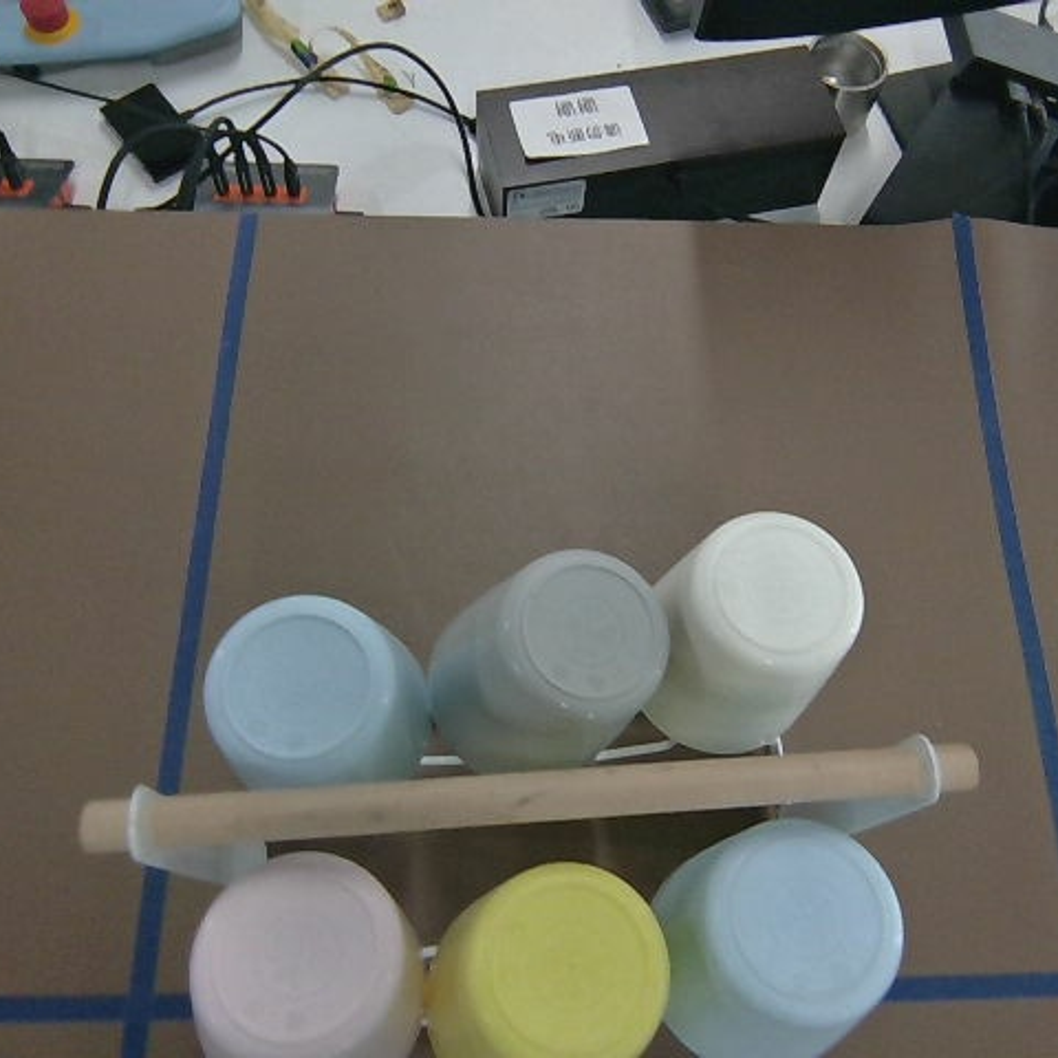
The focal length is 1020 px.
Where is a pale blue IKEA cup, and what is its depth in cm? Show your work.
Pixel: (781, 920)
Endpoints: (672, 952), (902, 926)
Size in the image = sqrt((902 - 672)**2 + (952 - 926)**2) = 231 px
Physical size ~ 6.5 cm
Depth = focal length * physical size / size in the image = 1020 * 6.5 / 231 = 28.7 cm
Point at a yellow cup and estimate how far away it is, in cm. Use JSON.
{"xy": [552, 968], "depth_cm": 27.6}
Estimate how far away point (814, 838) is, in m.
0.298
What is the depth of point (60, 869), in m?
0.428
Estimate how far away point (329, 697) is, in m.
0.306
